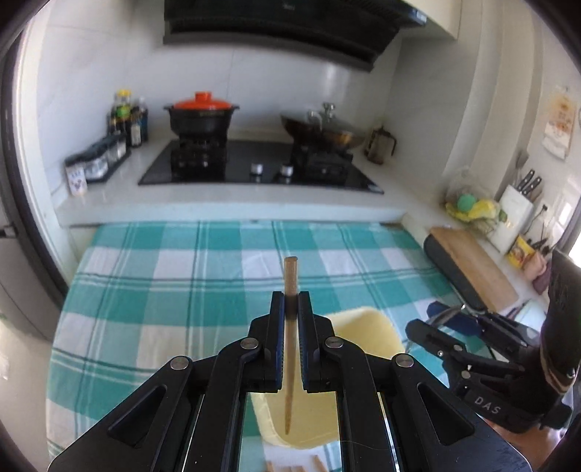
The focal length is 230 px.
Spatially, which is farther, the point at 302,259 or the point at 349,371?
the point at 302,259

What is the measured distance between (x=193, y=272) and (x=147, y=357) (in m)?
0.184

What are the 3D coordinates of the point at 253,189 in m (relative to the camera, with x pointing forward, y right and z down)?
(0.566, -0.093, -0.120)

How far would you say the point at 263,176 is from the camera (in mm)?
621

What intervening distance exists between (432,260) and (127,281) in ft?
2.385

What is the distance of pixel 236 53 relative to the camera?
696 millimetres

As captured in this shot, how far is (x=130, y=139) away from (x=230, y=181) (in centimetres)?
54.2

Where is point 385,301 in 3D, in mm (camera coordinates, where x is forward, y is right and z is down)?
(422, 193, 133)

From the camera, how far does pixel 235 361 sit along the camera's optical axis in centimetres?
6.6

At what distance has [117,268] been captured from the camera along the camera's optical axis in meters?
0.351

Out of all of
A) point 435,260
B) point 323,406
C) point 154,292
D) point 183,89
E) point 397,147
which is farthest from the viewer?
point 397,147

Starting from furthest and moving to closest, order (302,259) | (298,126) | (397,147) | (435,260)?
(397,147) > (298,126) > (435,260) > (302,259)

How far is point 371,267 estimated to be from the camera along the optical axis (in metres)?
0.498

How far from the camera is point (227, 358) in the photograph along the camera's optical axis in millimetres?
67

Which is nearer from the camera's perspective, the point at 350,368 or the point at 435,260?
the point at 350,368

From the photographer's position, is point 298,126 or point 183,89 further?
point 183,89

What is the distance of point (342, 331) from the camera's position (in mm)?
244

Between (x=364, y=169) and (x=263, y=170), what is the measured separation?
46.5 cm

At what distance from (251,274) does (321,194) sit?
314mm

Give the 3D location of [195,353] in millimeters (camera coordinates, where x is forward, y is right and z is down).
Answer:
(276, -137, 169)

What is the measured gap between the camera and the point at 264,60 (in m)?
0.744

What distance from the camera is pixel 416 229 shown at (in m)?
0.611

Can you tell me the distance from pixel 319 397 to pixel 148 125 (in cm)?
110.0
